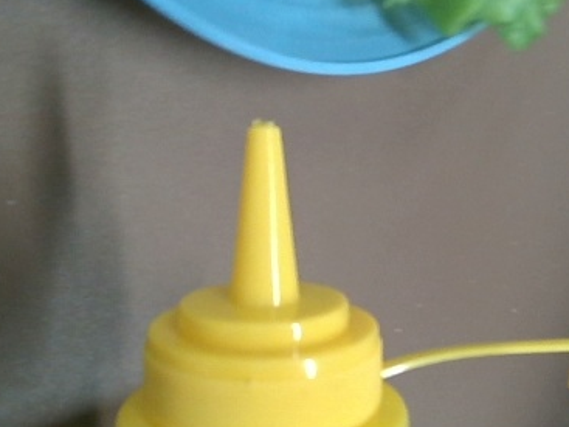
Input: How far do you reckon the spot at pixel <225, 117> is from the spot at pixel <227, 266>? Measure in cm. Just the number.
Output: 5.2
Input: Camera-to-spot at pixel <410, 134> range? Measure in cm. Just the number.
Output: 22.3
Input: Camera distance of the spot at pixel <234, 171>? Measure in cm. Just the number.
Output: 18.9
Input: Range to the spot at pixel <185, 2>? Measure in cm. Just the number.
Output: 13.3
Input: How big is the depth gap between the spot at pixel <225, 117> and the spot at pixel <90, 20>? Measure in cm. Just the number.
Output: 3.0
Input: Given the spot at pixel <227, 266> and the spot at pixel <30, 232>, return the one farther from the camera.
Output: spot at pixel <227, 266>
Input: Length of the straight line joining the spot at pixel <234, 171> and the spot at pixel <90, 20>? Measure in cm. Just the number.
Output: 6.1
